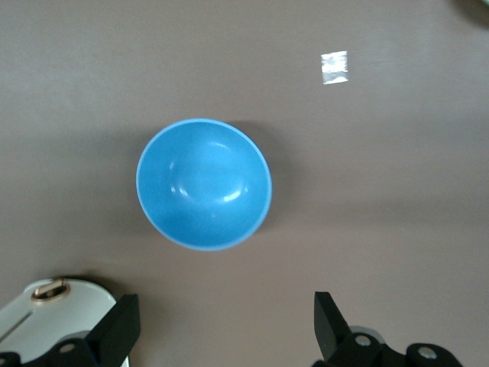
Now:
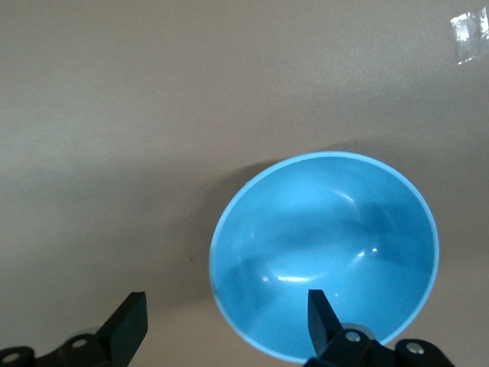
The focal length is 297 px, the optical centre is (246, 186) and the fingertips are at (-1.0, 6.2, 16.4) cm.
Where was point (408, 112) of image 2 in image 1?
[286, 108]
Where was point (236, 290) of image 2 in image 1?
[154, 196]
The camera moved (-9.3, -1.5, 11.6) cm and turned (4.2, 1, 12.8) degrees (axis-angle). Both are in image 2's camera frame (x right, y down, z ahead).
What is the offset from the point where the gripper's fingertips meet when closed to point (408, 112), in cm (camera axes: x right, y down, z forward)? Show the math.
Same point in image 1: (286, 108)
Lens distortion: small
Without the rotation = (286, 108) rotated by (-4.2, -1, -12.8) degrees = (265, 125)
Parallax in x = 265 - 408 = -143 px
Pixels from centre = 265 - 246 = 19 px
Depth = (focal length * move right - pixels from centre * move ahead) / parallax = (297 * (-9.3) - 19 * 11.6) / (-143) = (-2762.1 - 220.4) / (-143) = -2982.5 / (-143) = 20.9 cm
Right of the camera = (x - centre x) * depth / focal length = (408 - 246) * 20.9 / 297 = 11.4 cm
Down from the camera = (y - centre y) * depth / focal length = (112 - 186) * 20.9 / 297 = -5.2 cm
From the fingertips = (right, down, depth) - fingertips = (11.4, -5.2, 20.9) - (-1.0, 6.2, 16.4) = (12.4, -11.4, 4.5) cm
Between the fingers? no
